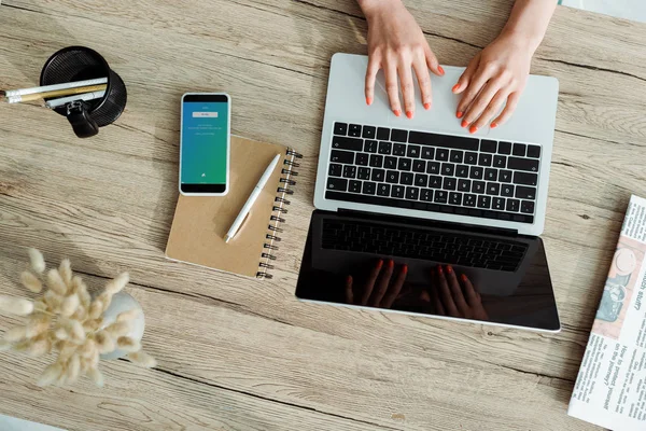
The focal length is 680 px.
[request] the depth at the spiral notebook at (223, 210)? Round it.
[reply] 89 cm
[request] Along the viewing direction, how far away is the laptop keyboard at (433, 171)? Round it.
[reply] 88 cm
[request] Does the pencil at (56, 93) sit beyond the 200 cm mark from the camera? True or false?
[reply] false
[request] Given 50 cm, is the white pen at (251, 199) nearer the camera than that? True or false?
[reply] false
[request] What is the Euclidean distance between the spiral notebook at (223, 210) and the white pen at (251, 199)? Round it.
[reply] 4 cm
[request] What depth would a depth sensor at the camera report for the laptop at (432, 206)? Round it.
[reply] 88 cm
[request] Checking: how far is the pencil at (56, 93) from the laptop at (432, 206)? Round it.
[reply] 49 cm
